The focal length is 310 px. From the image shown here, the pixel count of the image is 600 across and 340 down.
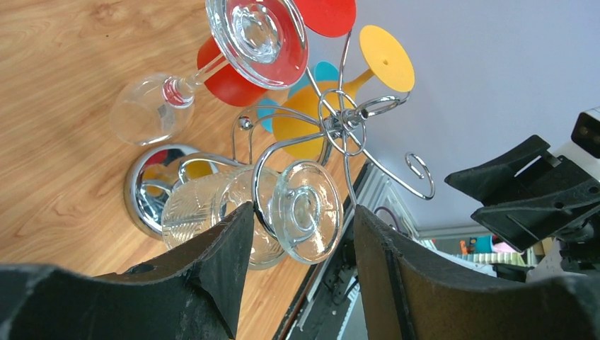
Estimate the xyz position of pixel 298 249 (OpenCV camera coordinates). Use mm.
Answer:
(-4, 39, 157)

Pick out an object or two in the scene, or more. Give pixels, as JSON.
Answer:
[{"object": "patterned bowl", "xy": [201, 213]}]

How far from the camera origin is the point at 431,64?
667 millimetres

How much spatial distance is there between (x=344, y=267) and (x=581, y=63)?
0.592 metres

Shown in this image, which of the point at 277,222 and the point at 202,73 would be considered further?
the point at 202,73

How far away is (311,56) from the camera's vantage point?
77.1cm

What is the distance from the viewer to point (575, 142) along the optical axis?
13.25 inches

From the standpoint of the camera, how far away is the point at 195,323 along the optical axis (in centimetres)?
6.9

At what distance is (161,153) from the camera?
1.465ft

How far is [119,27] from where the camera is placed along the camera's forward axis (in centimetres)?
45.3

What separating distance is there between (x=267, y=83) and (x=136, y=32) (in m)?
0.426

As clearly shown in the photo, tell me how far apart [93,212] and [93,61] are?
208mm

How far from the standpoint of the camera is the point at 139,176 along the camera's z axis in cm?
41.6

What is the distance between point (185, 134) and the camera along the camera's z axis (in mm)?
491

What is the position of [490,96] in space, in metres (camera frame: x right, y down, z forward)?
(0.398, -0.164, 0.651)

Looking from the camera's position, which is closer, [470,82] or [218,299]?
[218,299]

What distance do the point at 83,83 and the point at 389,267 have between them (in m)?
0.475

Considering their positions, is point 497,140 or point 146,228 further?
point 497,140
